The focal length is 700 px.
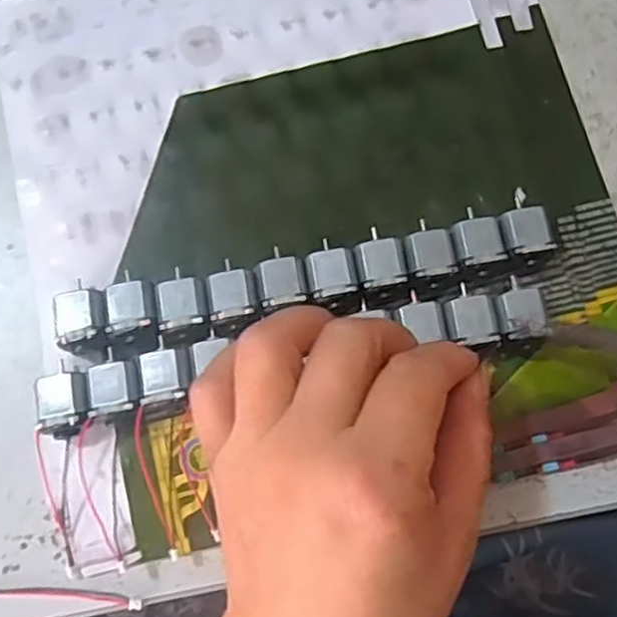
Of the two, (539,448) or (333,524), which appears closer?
(333,524)

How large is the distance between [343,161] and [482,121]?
0.204 feet

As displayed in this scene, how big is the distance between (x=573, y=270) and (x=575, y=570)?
0.222m

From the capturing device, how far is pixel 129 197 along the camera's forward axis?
29.2 centimetres

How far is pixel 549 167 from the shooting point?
0.289 meters

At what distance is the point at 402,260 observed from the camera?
268 mm

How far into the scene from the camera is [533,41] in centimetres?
30.3

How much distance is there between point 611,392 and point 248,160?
17.2 cm

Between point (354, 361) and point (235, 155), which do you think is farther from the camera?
point (235, 155)

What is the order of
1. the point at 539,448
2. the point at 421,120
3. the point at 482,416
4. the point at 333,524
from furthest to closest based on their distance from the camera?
the point at 421,120 → the point at 539,448 → the point at 482,416 → the point at 333,524

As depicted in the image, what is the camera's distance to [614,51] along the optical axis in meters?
0.302

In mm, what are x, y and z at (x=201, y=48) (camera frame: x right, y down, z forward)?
(-47, -115, 304)

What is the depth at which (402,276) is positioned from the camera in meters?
0.265

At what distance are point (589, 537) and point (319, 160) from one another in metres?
0.283

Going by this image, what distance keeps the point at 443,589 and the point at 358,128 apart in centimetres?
18.3

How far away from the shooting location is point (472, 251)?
0.268 meters

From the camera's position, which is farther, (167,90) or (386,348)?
(167,90)

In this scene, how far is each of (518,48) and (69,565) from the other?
281mm

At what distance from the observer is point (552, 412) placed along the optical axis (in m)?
0.267

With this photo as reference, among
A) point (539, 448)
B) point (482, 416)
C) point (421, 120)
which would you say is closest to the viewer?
point (482, 416)

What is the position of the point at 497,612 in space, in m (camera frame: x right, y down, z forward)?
(0.114, 0.183, 0.424)

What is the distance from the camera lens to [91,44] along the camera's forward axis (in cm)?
30.7

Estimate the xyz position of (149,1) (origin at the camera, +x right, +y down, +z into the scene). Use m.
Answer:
(-0.072, -0.138, 0.310)
